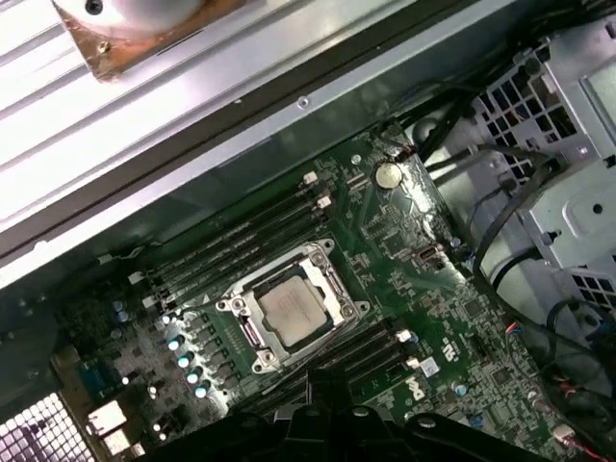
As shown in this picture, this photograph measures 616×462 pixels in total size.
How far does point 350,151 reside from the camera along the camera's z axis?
11.73 inches

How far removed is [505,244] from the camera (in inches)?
12.35

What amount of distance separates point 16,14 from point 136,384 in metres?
0.32

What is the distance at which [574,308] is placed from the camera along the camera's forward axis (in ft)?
1.04

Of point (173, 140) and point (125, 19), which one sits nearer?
point (173, 140)

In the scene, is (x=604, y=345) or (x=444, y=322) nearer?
(x=604, y=345)

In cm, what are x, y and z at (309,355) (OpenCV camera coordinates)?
(0.3, 9.3, 29.3)

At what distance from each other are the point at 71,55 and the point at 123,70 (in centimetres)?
4.7

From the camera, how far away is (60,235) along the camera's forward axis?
0.14m

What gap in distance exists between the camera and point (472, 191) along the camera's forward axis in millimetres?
314

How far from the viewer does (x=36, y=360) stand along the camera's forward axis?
9.01 inches

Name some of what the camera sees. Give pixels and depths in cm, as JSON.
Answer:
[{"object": "cpu", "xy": [293, 311], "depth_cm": 28.7}]

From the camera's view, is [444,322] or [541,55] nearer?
[541,55]

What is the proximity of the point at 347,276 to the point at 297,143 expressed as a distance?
114mm

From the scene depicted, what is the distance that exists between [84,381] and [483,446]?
0.927ft

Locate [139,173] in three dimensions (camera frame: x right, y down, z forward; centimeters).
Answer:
(-6.3, -2.3, 14.4)

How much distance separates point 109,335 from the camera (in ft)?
0.96

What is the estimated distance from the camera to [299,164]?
29.2 centimetres
